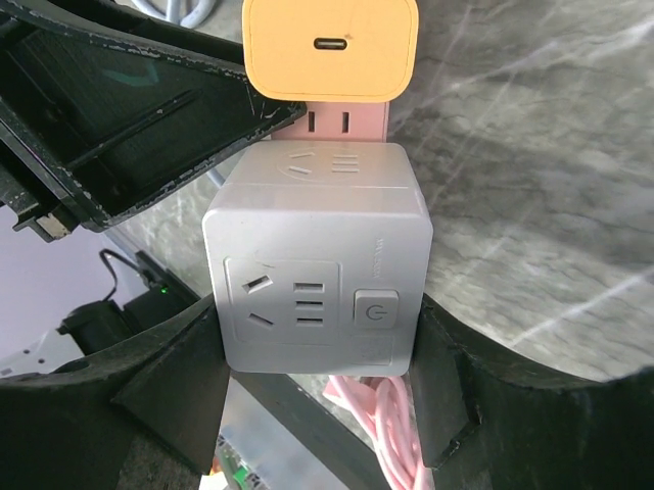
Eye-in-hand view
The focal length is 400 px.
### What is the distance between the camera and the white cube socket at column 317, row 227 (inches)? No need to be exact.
Close to 4 in.

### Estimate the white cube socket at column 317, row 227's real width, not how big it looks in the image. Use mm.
It measures about 58 mm.

